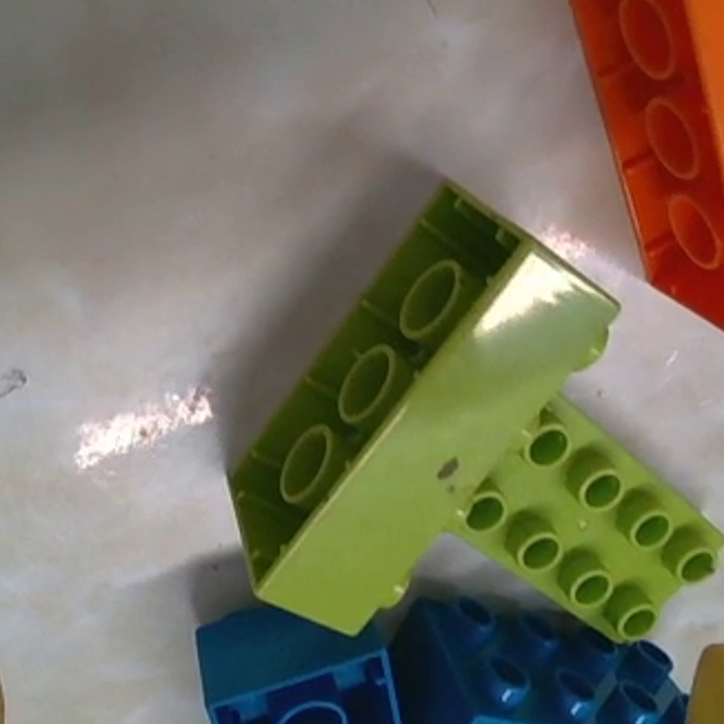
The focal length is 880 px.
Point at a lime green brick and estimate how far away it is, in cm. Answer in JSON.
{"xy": [569, 511], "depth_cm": 16.2}
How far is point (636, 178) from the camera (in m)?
0.143
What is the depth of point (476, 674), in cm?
15.6
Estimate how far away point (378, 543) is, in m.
0.126
